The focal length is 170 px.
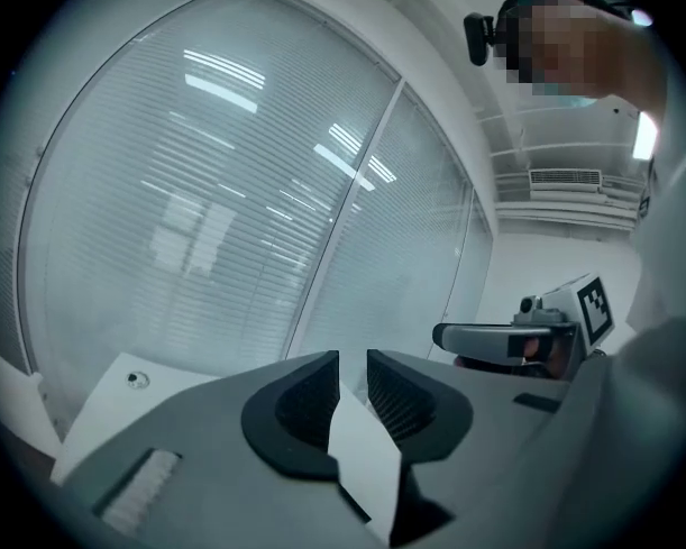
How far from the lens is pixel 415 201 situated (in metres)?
0.784

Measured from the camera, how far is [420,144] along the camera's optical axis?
75.0 cm

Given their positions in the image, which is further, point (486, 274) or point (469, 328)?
point (486, 274)

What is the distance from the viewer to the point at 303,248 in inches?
21.10

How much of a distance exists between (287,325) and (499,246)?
268.5cm

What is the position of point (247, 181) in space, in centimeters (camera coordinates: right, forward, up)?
(-27.0, 40.6, 26.1)

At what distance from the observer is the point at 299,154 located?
0.464 metres

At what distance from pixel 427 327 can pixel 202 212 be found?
49.89 inches

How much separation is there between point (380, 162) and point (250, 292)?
0.700 m

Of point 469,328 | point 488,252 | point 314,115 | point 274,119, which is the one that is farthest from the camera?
point 488,252

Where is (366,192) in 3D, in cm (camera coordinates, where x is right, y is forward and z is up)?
(9.1, 61.8, 32.1)

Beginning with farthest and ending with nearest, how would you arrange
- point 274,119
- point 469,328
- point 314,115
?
point 314,115 > point 274,119 > point 469,328

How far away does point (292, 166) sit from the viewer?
1.519ft

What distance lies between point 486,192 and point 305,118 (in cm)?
205.2

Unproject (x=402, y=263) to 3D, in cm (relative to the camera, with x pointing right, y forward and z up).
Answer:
(29.0, 79.5, 5.4)

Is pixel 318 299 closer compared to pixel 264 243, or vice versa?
pixel 264 243

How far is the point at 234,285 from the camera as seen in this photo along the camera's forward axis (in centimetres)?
43.9

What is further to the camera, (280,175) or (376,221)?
(376,221)

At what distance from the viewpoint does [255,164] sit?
1.329 ft

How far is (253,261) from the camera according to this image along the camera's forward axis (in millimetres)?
459

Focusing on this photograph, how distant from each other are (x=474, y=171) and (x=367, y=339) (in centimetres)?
173.2

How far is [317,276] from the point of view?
0.536 metres

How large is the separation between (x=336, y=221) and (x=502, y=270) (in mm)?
2395
